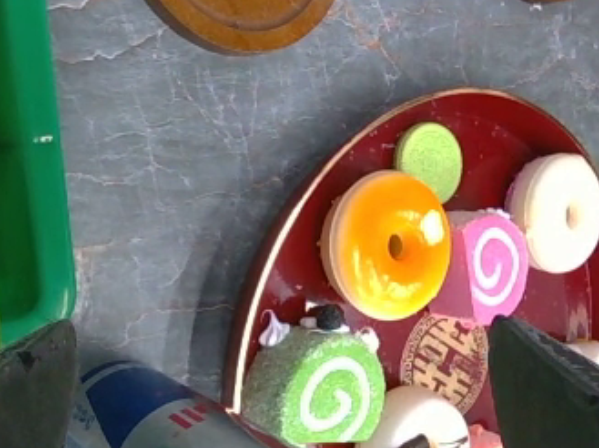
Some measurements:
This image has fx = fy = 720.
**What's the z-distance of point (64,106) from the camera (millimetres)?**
275

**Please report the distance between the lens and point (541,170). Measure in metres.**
0.401

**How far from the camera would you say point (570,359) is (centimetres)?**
11.6

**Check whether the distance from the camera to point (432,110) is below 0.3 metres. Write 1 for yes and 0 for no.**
0

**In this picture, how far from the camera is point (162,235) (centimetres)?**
30.2

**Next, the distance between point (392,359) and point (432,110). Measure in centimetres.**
13.2

